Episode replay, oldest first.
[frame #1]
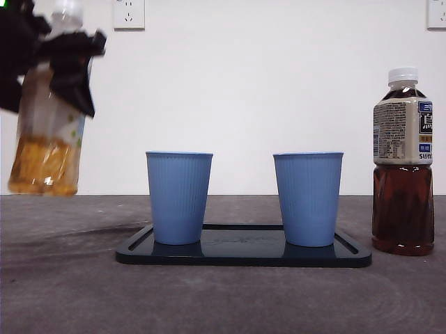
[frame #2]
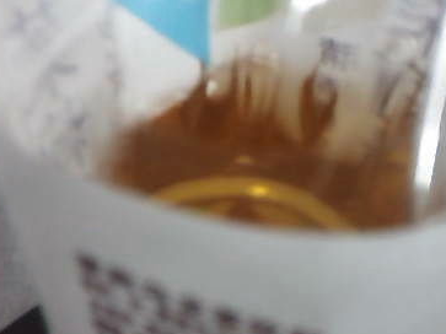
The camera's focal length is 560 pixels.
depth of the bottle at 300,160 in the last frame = 21.8 centimetres
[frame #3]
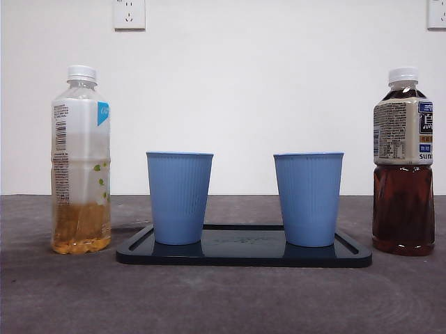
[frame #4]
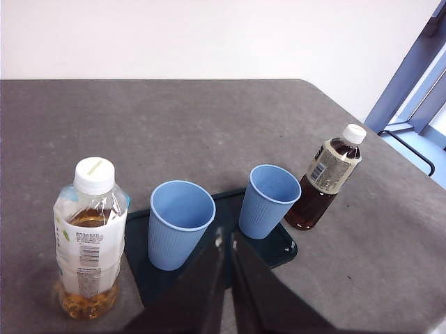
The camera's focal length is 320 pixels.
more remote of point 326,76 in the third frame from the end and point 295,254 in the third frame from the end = point 326,76 in the third frame from the end
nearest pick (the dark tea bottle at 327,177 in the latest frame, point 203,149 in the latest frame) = the dark tea bottle at 327,177 in the latest frame
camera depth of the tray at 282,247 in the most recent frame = 54.6 centimetres
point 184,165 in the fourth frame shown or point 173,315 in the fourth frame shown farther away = point 184,165 in the fourth frame shown
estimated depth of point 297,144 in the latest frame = 82.6 centimetres
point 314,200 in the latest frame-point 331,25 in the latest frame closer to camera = point 314,200 in the latest frame
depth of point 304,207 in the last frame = 56.5 centimetres
